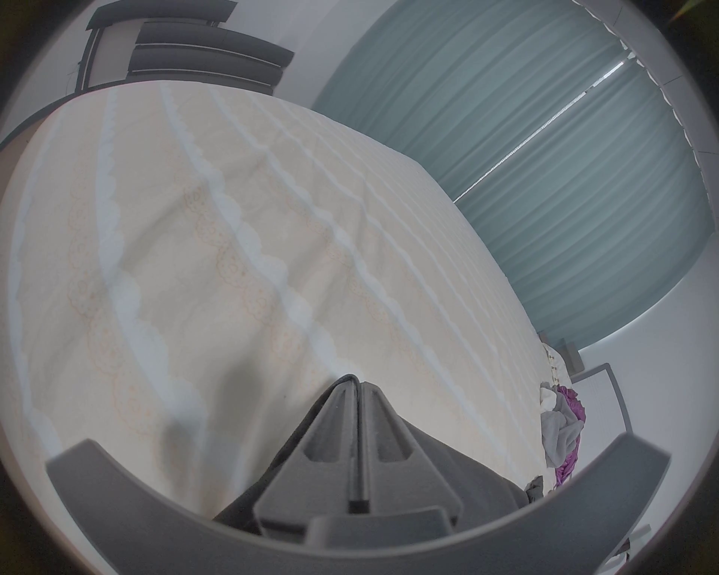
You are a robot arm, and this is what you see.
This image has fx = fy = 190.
depth diff the spot at pixel x=498, y=423 - the spot at pixel x=207, y=191 (inches): 3
the spot at pixel x=482, y=160 observed depth (inches): 42
camera depth of the spot at pixel x=428, y=323 (inches): 8
